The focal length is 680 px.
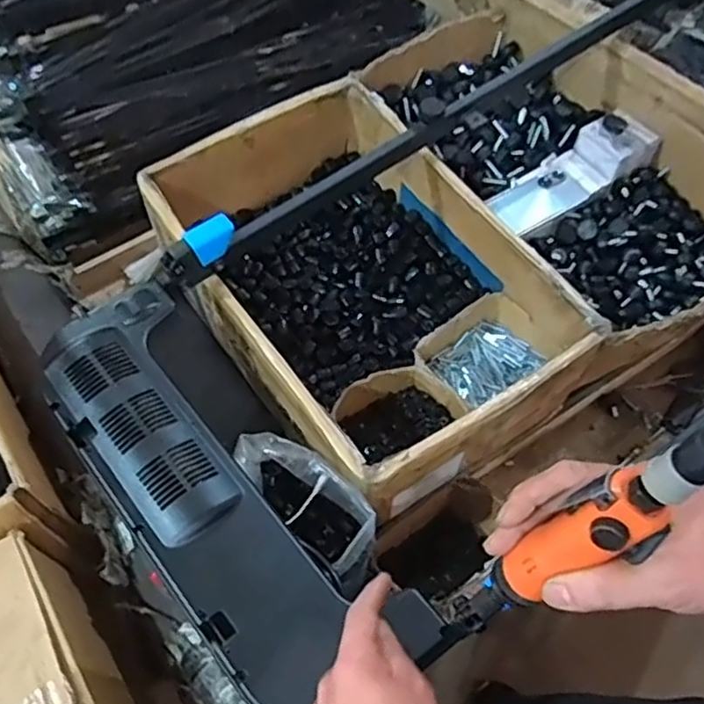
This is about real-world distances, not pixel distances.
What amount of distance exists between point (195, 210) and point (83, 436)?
0.435 m

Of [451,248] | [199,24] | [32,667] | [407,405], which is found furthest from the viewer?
[199,24]

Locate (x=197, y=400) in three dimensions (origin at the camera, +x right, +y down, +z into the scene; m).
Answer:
(-0.239, 0.077, 1.030)

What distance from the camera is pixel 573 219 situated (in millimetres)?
1012

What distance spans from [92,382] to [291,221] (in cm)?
46.9

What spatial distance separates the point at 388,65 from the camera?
1.109m

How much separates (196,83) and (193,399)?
95.6 centimetres

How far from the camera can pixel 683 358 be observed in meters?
0.998

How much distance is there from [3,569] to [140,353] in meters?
0.243

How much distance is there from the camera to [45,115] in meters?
1.536

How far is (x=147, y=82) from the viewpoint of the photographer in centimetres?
161.4

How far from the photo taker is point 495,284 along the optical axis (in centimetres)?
93.8

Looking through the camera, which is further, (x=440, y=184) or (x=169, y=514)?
(x=440, y=184)

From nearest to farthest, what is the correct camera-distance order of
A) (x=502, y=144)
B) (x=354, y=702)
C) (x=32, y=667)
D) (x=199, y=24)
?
(x=354, y=702) → (x=32, y=667) → (x=502, y=144) → (x=199, y=24)

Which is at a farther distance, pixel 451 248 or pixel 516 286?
pixel 451 248

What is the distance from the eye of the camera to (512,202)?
1.004m

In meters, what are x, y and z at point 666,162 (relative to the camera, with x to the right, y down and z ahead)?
(0.454, -0.267, 1.057)

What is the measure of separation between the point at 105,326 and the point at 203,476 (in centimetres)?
20.4

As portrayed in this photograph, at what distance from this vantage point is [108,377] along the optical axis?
654 mm

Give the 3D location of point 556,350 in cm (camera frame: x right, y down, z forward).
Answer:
(25.6, 0.2, 87.4)

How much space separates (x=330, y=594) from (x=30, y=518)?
0.282m

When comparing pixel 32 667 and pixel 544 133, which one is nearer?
pixel 32 667

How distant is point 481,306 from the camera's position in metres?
0.885
